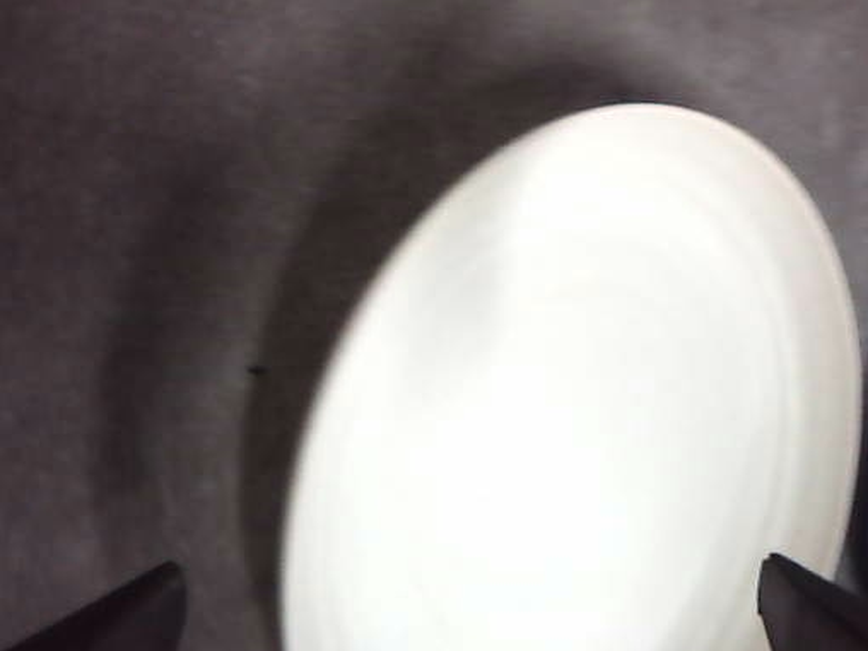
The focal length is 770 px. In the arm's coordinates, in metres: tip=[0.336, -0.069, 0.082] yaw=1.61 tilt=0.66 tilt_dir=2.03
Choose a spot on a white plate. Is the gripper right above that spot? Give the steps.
White plate: at (566, 462)
Spot straight below the gripper: (330, 509)
Gap right in the image ≈ 0.076 m
Gap up in the image ≈ 0.000 m
Image right, in the arm's axes = (cos(yaw), sin(yaw)) = (cos(1.61), sin(1.61)) = (-0.039, 0.999)
Image up, in the arm's axes = (-sin(yaw), cos(yaw)) = (-0.999, -0.039)
Move = gap right * image right + gap up * image up = 0.076 * (-0.039, 0.999) + 0.000 * (-0.999, -0.039) = (-0.003, 0.076) m
Target = tip + move = (0.336, -0.069) + (-0.003, 0.076) = (0.333, 0.007) m
Length of the move = sqrt((-0.003)^2 + 0.076^2) = 0.076 m
Lined up (within 0.02 m)? 0.076 >= 0.02, so no
